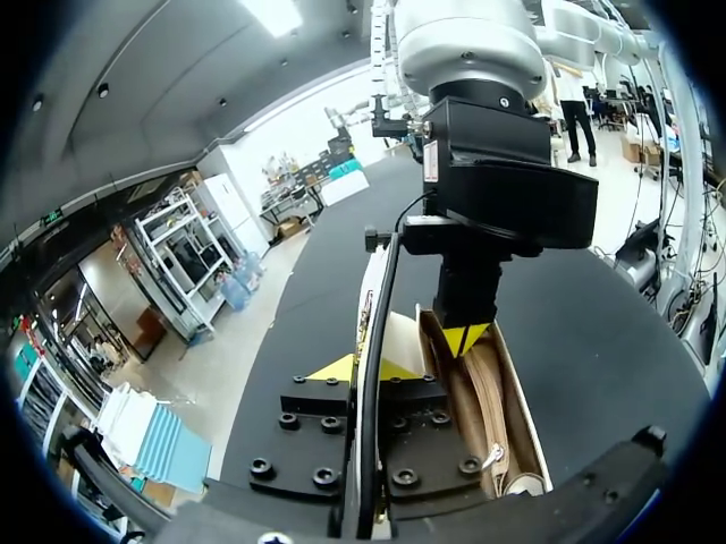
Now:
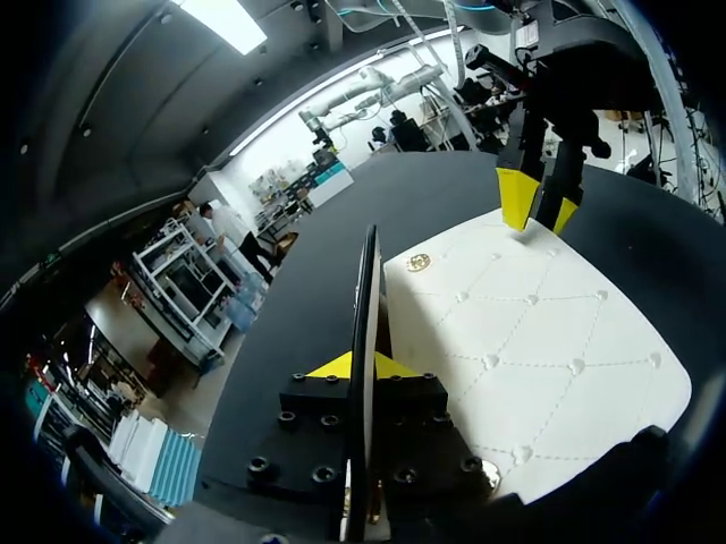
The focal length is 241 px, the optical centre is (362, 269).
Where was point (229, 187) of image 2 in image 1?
[239, 162]
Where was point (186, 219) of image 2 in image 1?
[192, 189]
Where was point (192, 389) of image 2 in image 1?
[178, 360]
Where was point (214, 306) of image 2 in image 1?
[209, 280]
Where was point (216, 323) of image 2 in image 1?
[209, 297]
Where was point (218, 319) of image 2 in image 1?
[211, 293]
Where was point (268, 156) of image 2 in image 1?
[282, 137]
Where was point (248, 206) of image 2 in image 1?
[256, 184]
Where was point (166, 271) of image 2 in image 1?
[166, 240]
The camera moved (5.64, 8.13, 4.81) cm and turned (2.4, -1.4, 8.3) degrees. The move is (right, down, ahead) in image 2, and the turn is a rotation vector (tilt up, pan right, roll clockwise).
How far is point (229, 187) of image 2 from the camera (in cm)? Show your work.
Match in image 1: (239, 162)
Lens distortion: too large to triangulate
Depth by eye ≈ 522.2 cm
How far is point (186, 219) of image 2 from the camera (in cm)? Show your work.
Match in image 1: (192, 189)
Lens distortion: too large to triangulate
Depth by eye ≈ 369.5 cm
